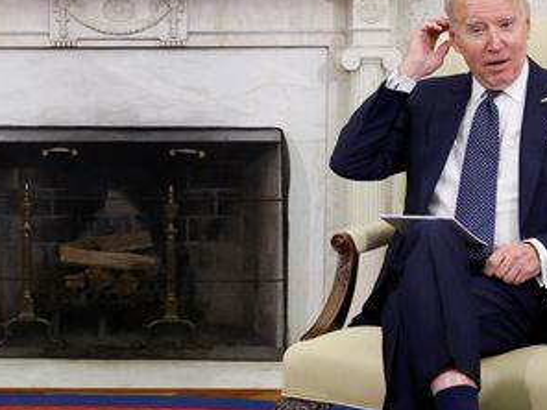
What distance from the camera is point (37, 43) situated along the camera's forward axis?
4.70 meters

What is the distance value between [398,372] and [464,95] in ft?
2.75

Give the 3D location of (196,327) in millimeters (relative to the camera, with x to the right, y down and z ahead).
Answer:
(-343, 548, 4843)

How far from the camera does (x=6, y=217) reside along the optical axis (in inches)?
188

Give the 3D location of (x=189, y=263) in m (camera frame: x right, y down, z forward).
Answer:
(-0.38, 0.26, 4.86)

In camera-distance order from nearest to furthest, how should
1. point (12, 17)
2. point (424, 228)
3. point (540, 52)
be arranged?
point (424, 228)
point (540, 52)
point (12, 17)

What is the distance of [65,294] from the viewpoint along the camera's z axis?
188 inches

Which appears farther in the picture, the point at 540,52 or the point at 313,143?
the point at 313,143

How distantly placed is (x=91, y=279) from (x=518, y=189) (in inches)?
96.1

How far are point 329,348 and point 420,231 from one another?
0.36 meters

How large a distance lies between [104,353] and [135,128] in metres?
1.00

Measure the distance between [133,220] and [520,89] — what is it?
2335mm

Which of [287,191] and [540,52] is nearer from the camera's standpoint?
[540,52]

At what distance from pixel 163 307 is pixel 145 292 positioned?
0.11m

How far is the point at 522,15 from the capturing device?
2812 millimetres

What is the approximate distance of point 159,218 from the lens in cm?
480

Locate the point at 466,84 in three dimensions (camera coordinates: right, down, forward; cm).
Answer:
(50, -31, 294)

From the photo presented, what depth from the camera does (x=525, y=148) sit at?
280 centimetres

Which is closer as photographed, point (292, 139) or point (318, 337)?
point (318, 337)

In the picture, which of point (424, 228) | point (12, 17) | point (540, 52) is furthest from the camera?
point (12, 17)

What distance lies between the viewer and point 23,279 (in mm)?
4755

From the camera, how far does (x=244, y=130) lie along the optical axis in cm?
479

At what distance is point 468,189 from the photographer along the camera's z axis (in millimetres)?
2812
